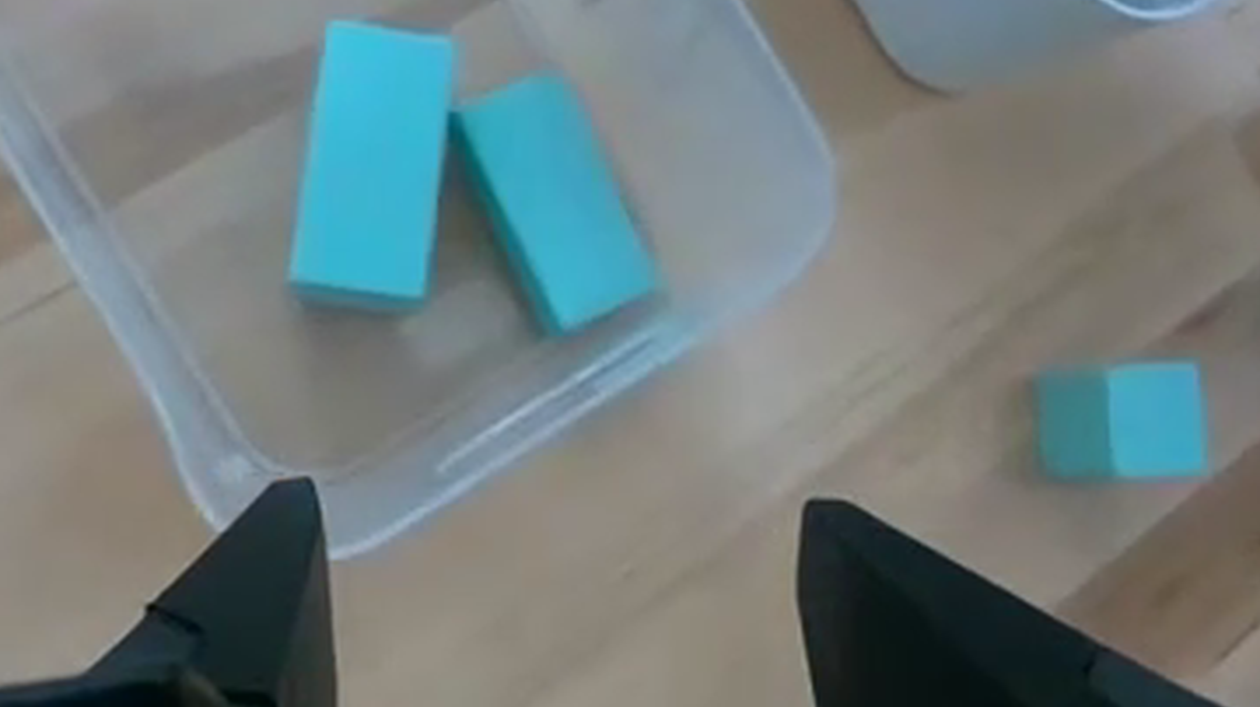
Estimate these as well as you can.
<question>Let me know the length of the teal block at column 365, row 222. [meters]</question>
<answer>Roughly 0.063 m</answer>
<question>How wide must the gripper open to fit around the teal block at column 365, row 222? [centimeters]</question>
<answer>Roughly 3.0 cm</answer>
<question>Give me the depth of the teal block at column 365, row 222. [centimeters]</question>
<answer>Roughly 25.4 cm</answer>
